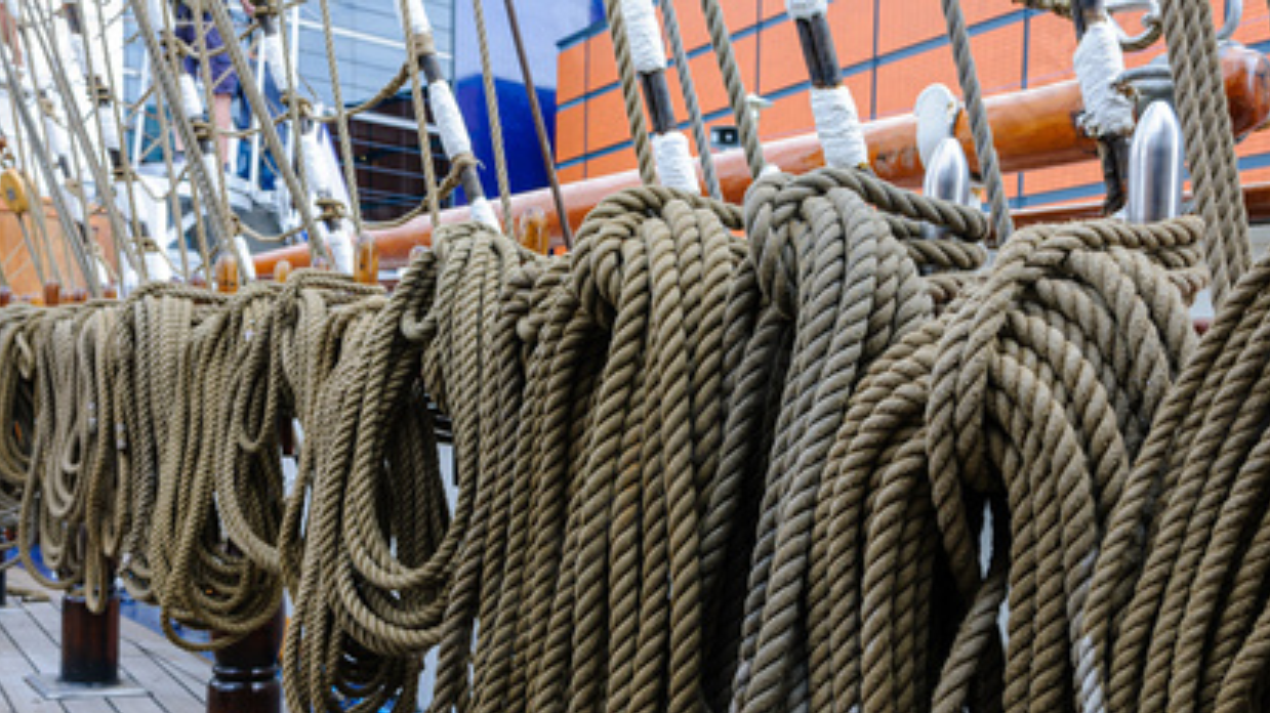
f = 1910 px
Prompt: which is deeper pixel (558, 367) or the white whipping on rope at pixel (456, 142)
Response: The white whipping on rope at pixel (456, 142)

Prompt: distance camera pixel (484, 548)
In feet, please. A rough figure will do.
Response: About 7 feet

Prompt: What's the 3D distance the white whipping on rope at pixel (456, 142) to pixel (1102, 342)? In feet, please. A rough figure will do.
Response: About 5 feet

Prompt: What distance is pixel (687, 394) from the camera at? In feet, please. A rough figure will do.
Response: About 6 feet

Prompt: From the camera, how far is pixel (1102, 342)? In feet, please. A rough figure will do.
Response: About 6 feet

